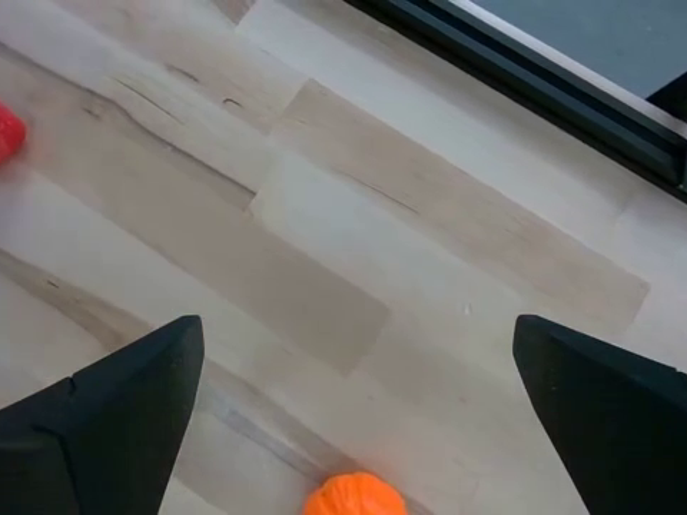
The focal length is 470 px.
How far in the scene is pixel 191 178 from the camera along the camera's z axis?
257mm

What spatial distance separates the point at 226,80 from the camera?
0.267 meters

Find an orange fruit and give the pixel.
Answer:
(352,497)

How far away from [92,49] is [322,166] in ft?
0.506

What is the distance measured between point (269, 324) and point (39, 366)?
122mm

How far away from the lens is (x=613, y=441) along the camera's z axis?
8.1 cm

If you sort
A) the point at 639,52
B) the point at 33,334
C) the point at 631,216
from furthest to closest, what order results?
1. the point at 639,52
2. the point at 631,216
3. the point at 33,334

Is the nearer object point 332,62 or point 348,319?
point 348,319

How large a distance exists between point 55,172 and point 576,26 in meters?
1.401

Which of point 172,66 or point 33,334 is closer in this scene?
point 33,334

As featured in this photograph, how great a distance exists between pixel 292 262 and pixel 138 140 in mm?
113

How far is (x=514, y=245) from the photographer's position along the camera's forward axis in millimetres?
258

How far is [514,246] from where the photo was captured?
25.8cm

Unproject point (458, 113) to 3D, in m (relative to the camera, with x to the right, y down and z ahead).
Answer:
(0.066, -0.083, 0.269)

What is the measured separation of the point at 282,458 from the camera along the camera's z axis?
0.770ft

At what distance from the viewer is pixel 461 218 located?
0.259 metres

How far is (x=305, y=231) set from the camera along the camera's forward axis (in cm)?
25.5

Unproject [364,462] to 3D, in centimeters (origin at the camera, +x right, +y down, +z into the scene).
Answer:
(1.0, 10.4, 23.6)
